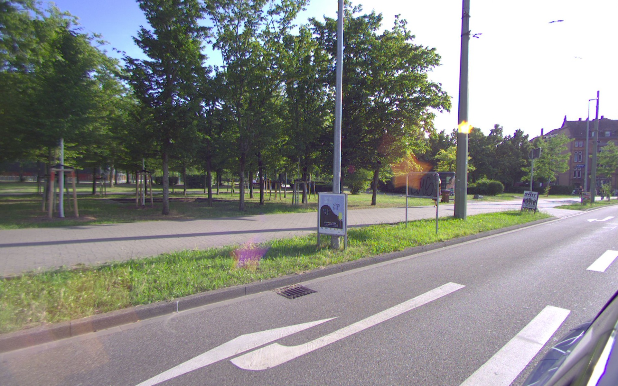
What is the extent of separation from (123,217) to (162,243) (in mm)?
4656

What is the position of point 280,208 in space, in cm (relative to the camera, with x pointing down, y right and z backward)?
(80, -104, -1362)

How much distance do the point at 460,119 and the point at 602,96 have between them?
1246 inches

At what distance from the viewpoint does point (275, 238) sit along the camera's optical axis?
23.1ft

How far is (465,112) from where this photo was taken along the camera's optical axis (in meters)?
12.5

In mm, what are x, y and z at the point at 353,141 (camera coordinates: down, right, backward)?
(-2468, 2590, -16959)

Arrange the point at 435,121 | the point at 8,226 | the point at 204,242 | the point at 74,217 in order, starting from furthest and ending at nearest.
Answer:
the point at 435,121, the point at 74,217, the point at 8,226, the point at 204,242

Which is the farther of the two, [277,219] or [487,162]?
[487,162]

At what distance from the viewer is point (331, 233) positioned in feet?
22.9

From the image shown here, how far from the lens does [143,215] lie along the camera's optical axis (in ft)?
36.4

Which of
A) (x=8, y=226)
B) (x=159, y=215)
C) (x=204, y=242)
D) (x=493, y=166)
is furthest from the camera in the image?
(x=493, y=166)

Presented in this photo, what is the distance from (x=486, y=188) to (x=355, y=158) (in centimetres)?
3586

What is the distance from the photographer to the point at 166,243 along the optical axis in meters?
6.49

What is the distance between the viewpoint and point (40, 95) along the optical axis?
28.4ft

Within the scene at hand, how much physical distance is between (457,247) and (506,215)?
765cm

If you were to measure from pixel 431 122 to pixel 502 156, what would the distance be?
5747 centimetres

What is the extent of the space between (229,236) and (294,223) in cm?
271

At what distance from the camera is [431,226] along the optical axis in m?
9.99

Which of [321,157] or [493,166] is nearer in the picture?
[321,157]

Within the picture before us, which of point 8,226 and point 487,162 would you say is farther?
point 487,162

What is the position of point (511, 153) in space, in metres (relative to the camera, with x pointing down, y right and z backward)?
(-6.73, 40.45, -62.65)

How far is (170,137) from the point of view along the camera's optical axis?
11.5 metres

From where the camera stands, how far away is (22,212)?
34.9 ft
